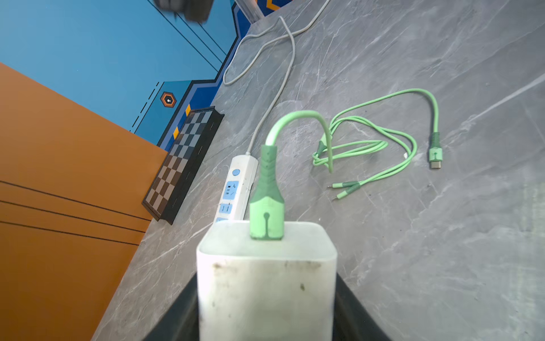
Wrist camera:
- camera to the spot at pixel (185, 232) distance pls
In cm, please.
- Close to 43.6 centimeters.
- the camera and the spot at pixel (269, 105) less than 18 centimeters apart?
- No
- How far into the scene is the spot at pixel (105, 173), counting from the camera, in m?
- Depth: 0.505 meters.
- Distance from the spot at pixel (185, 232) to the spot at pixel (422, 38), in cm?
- 54.0 centimeters or so.
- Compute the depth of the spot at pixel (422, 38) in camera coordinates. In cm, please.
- I'd estimate 27.7 centimeters.
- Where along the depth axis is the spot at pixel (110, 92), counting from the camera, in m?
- Roughly 0.494 meters from the viewpoint.
